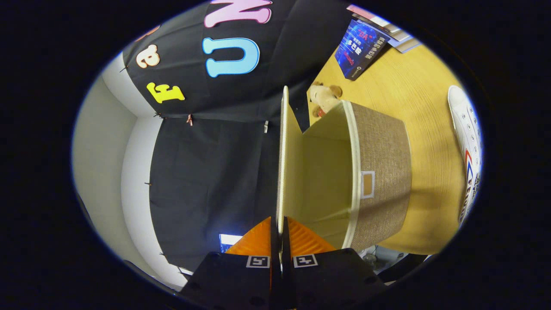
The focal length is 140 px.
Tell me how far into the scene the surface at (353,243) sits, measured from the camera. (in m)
0.136 m
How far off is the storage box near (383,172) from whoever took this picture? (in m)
0.152 m
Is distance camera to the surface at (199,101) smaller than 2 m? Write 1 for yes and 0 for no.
1
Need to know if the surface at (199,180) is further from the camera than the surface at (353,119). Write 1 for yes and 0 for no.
1
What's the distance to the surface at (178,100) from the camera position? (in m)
0.817 m
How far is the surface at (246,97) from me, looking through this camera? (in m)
0.898 m
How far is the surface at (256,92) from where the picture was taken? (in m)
0.846 m
